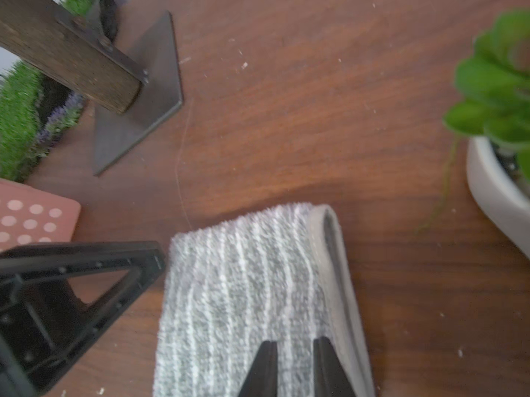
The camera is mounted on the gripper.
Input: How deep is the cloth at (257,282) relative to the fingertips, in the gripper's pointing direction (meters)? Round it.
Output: Approx. 0.04 m.
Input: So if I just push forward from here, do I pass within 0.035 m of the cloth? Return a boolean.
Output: True
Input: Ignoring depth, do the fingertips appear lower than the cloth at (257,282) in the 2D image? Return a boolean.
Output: True.
